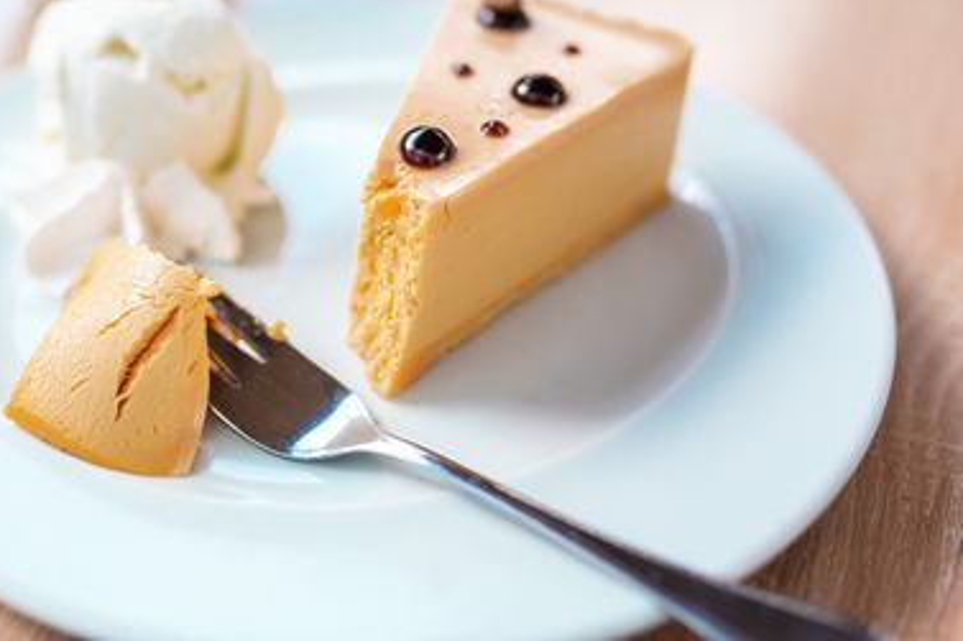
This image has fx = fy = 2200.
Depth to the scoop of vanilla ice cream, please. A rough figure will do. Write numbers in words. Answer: forty-eight centimetres
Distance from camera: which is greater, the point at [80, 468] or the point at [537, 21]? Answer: the point at [537, 21]
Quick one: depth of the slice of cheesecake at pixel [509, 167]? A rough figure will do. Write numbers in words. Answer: forty-five centimetres
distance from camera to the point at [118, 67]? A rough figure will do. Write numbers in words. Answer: forty-eight centimetres
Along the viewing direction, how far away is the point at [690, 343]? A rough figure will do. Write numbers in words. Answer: forty-four centimetres
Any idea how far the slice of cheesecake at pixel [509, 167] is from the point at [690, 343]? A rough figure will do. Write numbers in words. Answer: five centimetres
